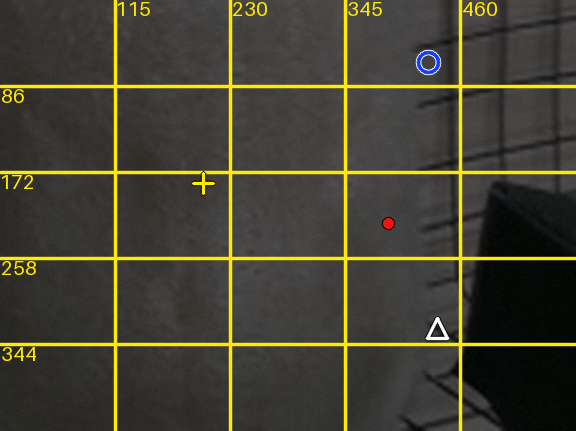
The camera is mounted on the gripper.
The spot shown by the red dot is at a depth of 4.8 inches.
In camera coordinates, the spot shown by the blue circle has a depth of 7.6 inches.
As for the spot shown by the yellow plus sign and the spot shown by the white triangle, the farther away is the spot shown by the white triangle.
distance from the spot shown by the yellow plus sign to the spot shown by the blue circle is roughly 3.8 inches
